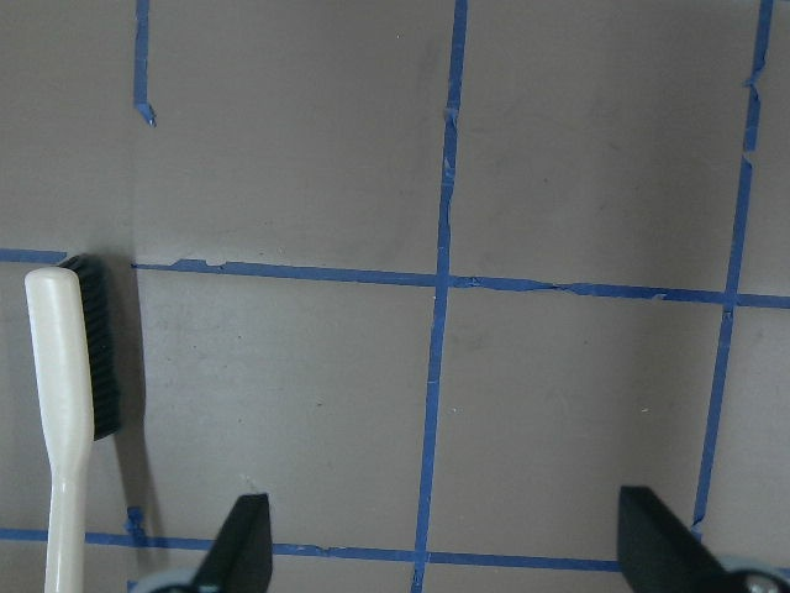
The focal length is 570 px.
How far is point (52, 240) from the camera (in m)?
0.456
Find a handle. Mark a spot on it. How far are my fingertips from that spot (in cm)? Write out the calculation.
Where the fingertips would meet: at (439, 503), depth ≈ 16.0 cm
Handle: at (53, 287), depth ≈ 40.6 cm
Ahead = object depth - fingertip depth = 40.6 - 16.0 = 24.6 cm
Right of the fingertips ≈ -25.5 cm
Down from the fingertips ≈ -6.4 cm
Distance = √(ahead² + right² + down²) = √(24.6² + (-25.5)² + (-6.4)²) = 36.0 cm
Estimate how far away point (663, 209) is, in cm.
45.8
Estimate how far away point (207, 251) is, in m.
0.459
